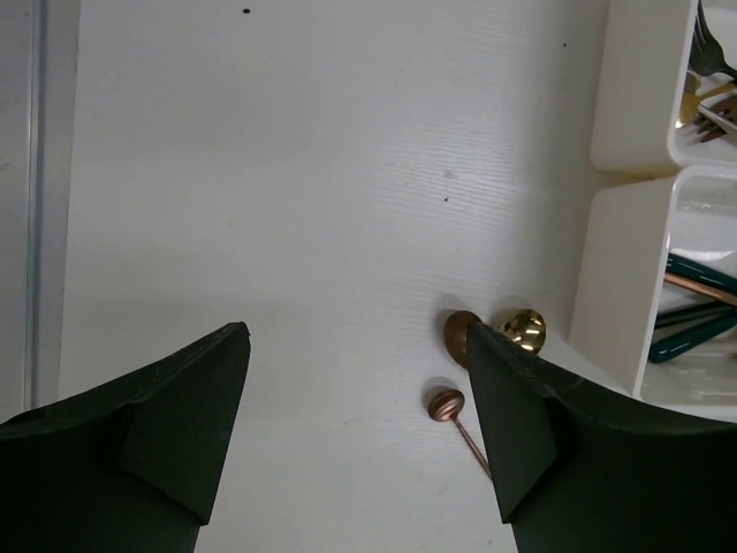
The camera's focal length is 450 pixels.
(1) Could you estimate how far the gold spoon @ (692,100) is from the fingertips of the gripper? Round it. Write numbers in words.
Solution: thirty-two centimetres
(2) Figure out the distance from the fingertips to the copper spoon @ (446,406). Round it. Write numbers in words.
Solution: twenty centimetres
